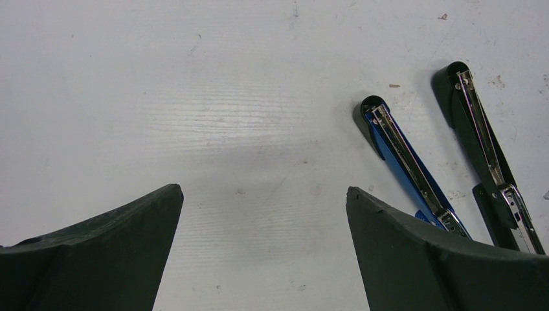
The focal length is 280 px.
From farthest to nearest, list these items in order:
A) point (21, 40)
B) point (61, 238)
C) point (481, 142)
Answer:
point (481, 142) > point (21, 40) > point (61, 238)

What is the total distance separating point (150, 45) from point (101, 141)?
0.330 ft

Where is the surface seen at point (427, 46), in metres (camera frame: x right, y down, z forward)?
(0.165, -0.120, 0.296)

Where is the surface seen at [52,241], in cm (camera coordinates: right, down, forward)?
(-5.7, 2.1, 7.2)

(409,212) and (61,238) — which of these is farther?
(409,212)

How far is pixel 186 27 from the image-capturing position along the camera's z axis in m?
0.263

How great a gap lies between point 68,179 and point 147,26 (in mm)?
160

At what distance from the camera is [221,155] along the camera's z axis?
0.898 ft

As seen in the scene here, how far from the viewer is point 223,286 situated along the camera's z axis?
0.281 metres

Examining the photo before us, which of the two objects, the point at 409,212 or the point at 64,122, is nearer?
the point at 64,122

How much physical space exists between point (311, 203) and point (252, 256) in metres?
0.079

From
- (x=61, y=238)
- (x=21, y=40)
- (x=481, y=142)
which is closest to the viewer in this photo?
(x=61, y=238)

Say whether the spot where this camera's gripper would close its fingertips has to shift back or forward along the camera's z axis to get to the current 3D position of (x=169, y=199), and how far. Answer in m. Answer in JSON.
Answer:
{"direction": "back", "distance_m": 0.019}

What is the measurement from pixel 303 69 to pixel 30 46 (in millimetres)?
249

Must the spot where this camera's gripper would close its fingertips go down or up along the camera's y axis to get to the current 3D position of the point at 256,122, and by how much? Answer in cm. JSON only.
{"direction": "up", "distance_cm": 5.3}

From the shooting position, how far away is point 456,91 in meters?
0.274

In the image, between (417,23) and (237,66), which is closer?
(237,66)

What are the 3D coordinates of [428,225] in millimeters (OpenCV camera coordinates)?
(51, 21, 90)

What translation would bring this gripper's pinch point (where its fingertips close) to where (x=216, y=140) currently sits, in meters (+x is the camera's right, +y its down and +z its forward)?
(-0.049, -0.035, 0.123)

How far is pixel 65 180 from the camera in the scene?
0.839 feet

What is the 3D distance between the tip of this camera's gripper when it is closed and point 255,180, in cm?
13.1

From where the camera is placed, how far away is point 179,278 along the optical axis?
10.81 inches

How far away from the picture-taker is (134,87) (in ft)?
0.852

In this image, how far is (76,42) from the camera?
251 millimetres

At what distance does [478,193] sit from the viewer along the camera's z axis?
0.308 metres

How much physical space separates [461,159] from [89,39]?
39.7cm

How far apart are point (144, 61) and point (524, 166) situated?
427 millimetres
